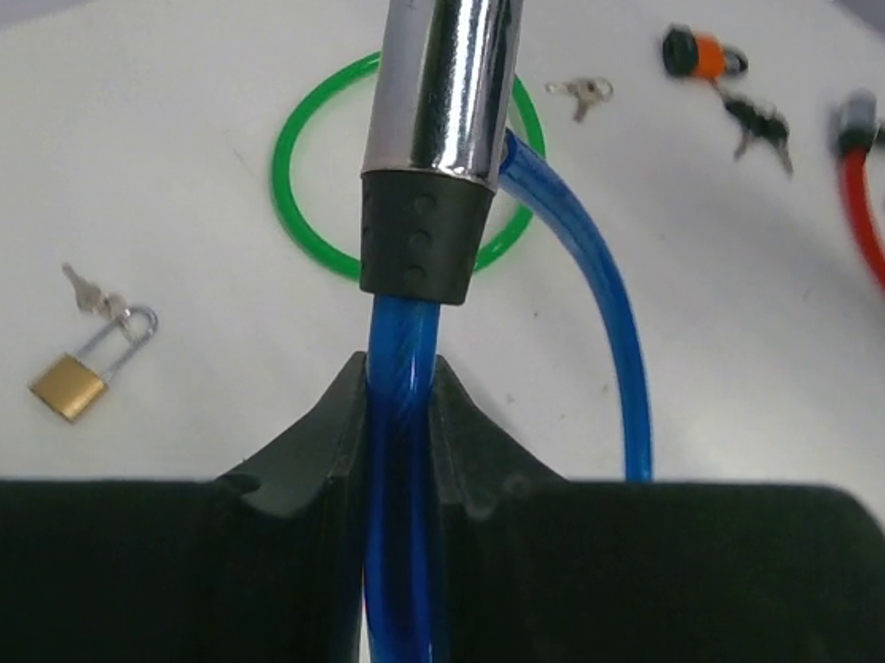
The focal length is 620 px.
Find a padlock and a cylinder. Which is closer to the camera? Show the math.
Padlock: pixel (70, 385), depth ≈ 32.5 cm
Cylinder: pixel (452, 31), depth ≈ 10.2 cm
Compare the depths: 10.2 < 32.5
Closer: cylinder
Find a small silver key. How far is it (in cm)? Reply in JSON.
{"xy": [590, 91], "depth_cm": 50.0}
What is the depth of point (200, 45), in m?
0.467
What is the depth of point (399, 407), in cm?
10.9
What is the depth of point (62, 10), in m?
0.464
